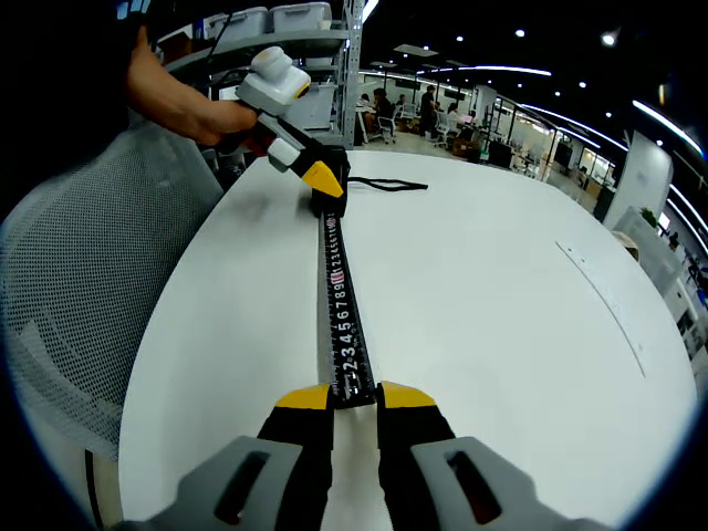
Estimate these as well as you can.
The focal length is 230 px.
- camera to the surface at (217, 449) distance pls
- Approx. 9.4 centimetres.
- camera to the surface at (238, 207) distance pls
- Approx. 31.2 centimetres.
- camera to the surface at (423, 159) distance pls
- Approx. 56.9 centimetres.
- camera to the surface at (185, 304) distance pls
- Approx. 17.3 centimetres.
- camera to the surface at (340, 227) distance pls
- Approx. 25.4 centimetres.
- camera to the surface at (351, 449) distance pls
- Approx. 10.8 centimetres.
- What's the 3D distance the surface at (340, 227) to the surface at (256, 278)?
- Approx. 10.6 centimetres.
